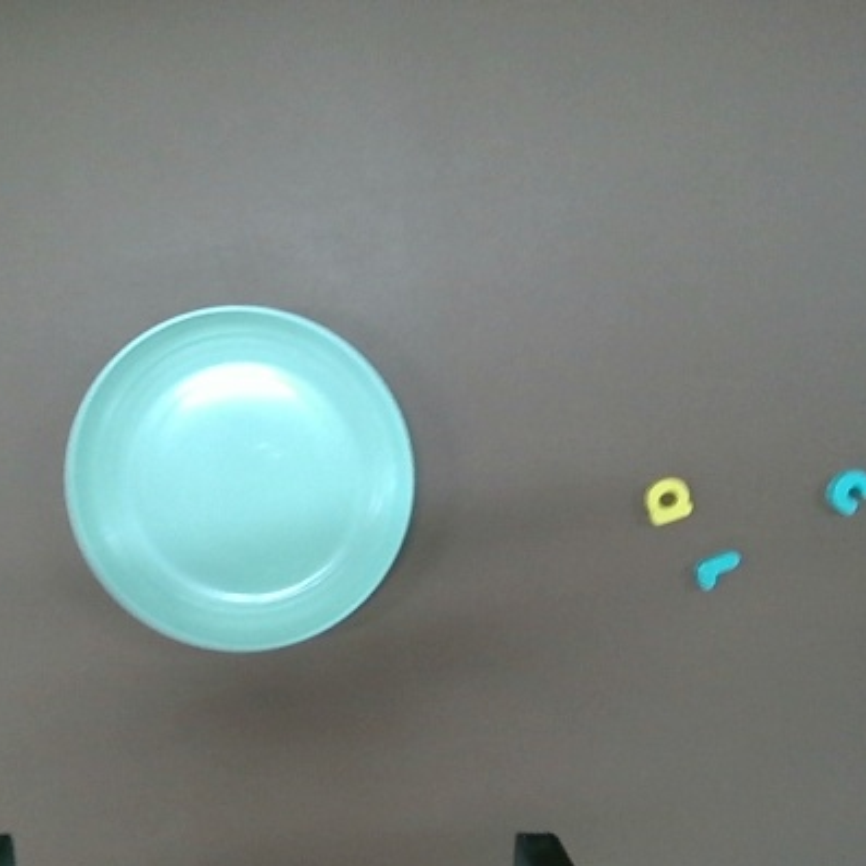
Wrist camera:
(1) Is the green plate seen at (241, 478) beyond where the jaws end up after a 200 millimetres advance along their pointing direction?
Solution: Yes.
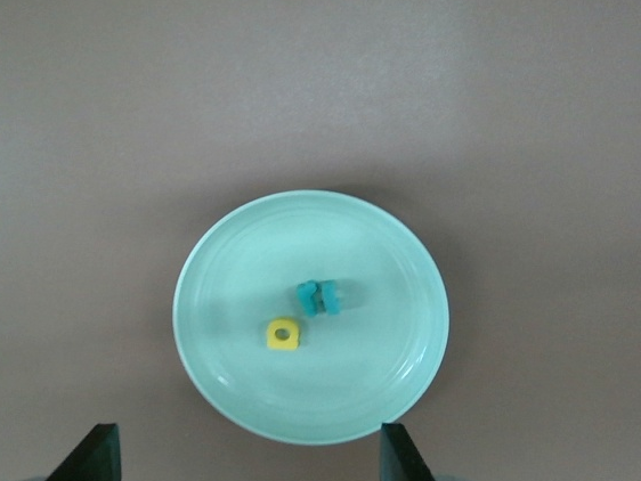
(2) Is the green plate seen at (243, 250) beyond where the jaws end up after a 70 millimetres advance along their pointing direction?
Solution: Yes.
